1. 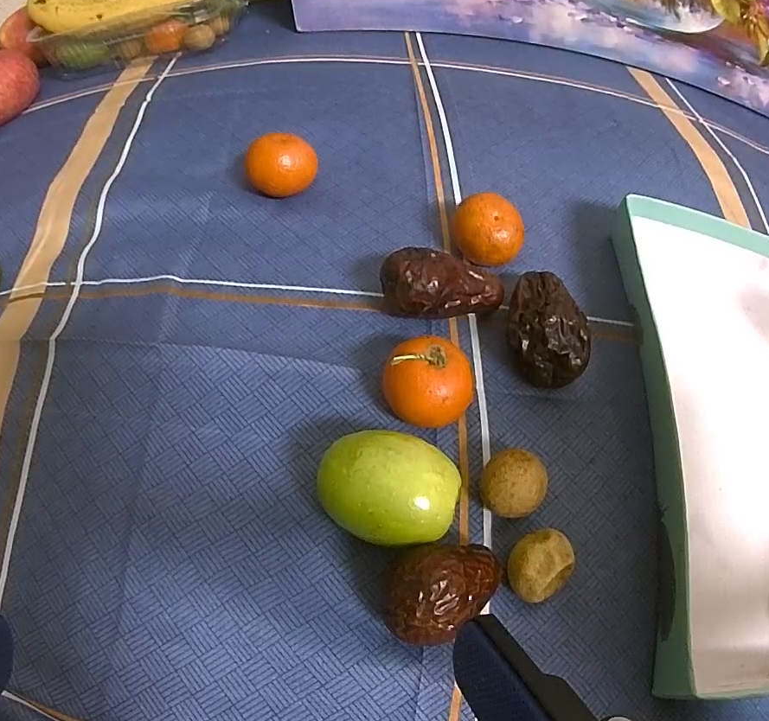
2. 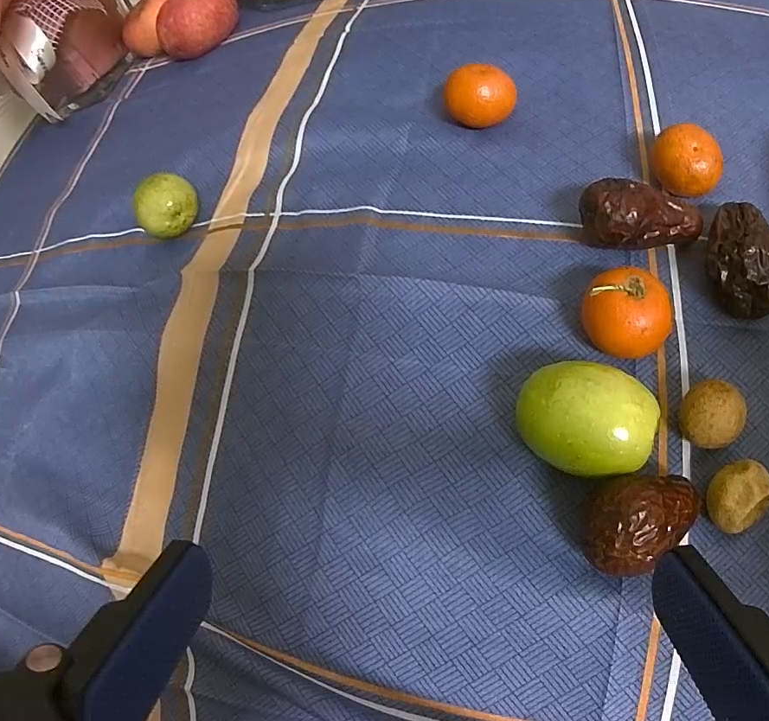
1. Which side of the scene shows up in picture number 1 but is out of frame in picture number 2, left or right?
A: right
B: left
A
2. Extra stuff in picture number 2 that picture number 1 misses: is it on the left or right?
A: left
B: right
A
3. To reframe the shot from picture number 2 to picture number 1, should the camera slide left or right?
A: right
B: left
A
